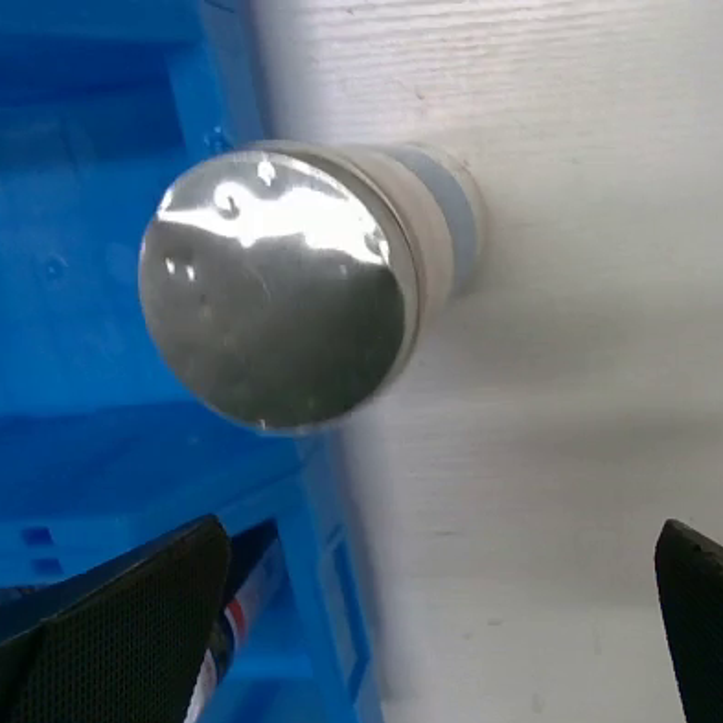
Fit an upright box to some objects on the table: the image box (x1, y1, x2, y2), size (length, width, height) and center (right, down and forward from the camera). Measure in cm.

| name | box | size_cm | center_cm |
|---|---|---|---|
| silver-lidded white canister | [138, 142, 482, 430] | [5.6, 5.3, 14.8] | [0.3, -3.3, 21.7] |

